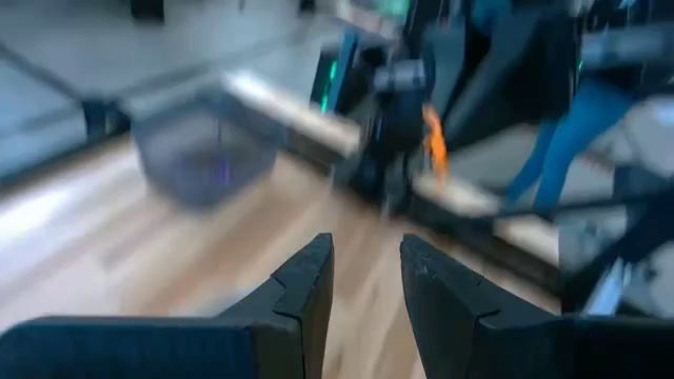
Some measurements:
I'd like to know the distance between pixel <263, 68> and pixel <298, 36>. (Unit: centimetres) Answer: 97
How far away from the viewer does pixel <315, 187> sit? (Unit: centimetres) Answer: 58
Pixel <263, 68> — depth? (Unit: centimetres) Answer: 273
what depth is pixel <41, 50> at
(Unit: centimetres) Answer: 216
